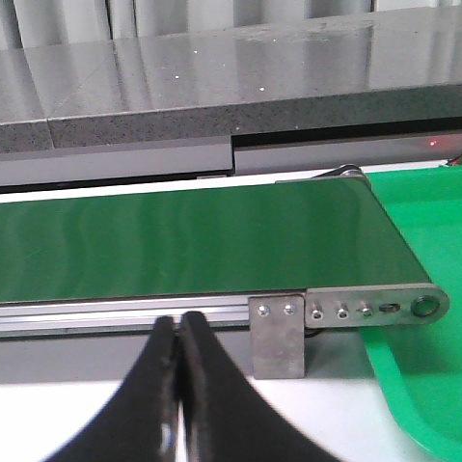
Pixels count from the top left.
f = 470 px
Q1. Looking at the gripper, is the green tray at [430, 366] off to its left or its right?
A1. right

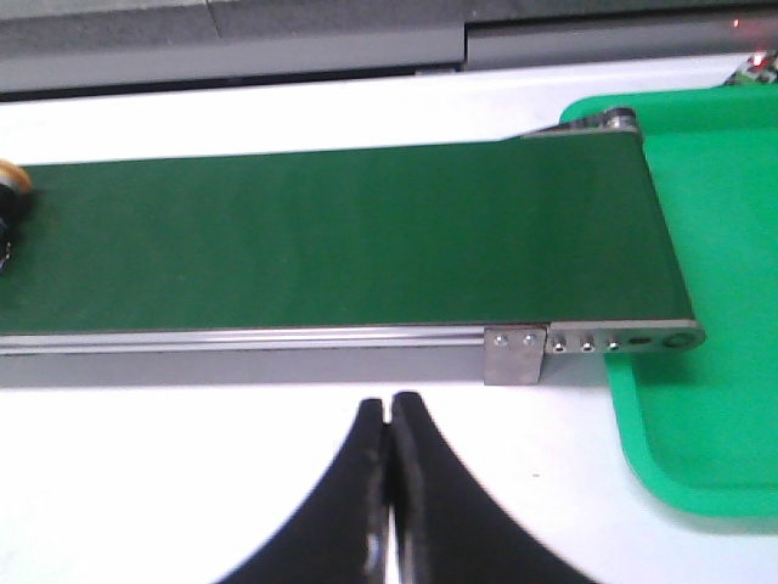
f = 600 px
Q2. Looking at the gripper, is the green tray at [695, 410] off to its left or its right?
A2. right

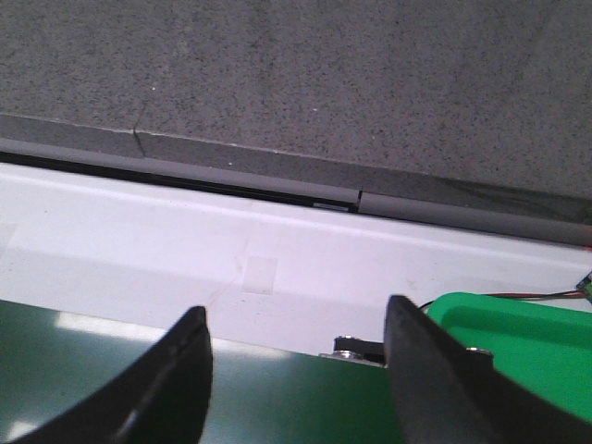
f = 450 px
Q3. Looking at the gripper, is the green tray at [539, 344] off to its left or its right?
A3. right

